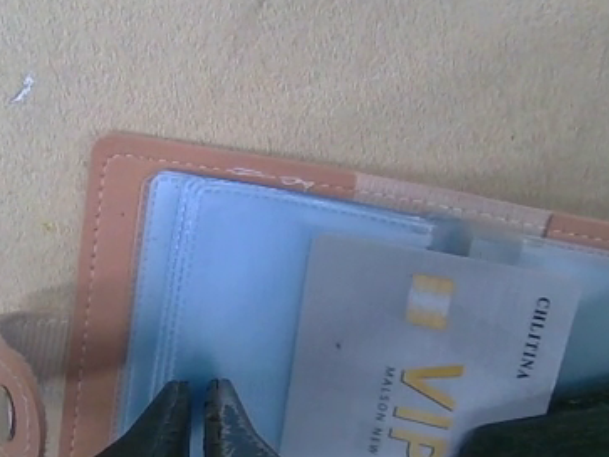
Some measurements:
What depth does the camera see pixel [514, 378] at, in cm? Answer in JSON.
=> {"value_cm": 15.2}
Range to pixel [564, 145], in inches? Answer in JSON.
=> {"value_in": 6.6}
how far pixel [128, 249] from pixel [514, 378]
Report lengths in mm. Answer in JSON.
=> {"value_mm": 92}
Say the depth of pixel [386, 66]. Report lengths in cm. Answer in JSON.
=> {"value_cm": 15.4}
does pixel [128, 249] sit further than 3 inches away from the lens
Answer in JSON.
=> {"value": true}
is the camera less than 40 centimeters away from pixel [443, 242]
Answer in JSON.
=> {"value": true}
